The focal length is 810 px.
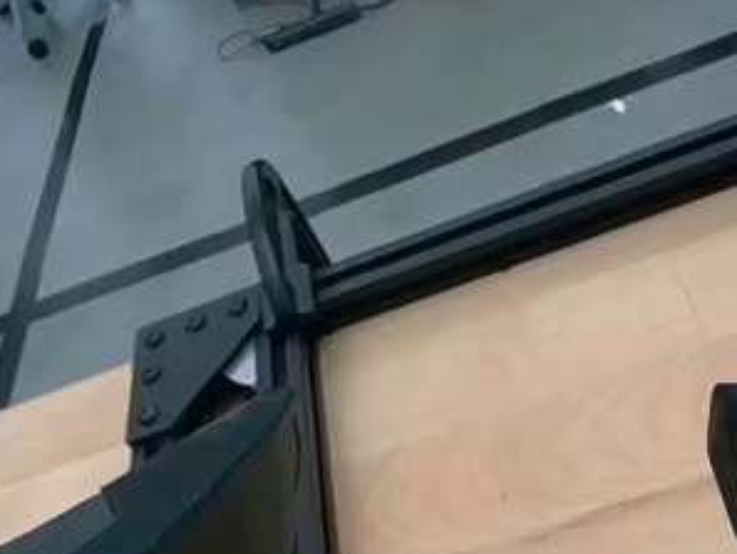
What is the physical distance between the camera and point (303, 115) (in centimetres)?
201.3

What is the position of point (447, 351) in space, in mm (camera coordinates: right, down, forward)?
(33, 30, 325)

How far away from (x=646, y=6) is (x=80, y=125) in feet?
5.278

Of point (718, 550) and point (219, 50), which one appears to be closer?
point (718, 550)

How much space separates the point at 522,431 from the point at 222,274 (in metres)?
1.495

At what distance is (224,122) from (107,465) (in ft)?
6.097

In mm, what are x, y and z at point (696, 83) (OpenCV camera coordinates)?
(643, -379, 1537)

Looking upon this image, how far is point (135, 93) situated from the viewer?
243.3cm

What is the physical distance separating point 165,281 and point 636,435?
1618 millimetres

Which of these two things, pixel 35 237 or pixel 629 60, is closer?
pixel 629 60

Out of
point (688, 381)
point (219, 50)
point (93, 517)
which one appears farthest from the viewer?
point (219, 50)

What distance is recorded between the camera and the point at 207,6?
2.623 metres

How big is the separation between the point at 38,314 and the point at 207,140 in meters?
0.592

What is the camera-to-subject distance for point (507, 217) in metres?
0.335

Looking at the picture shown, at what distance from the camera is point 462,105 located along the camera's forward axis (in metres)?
1.787

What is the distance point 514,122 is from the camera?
5.506 ft

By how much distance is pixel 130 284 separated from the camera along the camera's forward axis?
6.033 feet

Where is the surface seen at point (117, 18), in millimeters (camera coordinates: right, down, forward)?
(-848, -880, 2821)

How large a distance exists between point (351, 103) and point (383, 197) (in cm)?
38.4

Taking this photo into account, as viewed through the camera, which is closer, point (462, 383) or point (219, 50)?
point (462, 383)

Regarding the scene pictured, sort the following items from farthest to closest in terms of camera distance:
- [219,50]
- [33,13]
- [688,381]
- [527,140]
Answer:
[33,13]
[219,50]
[527,140]
[688,381]

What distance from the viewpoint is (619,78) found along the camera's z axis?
164.0cm

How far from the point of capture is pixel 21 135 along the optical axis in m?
2.529
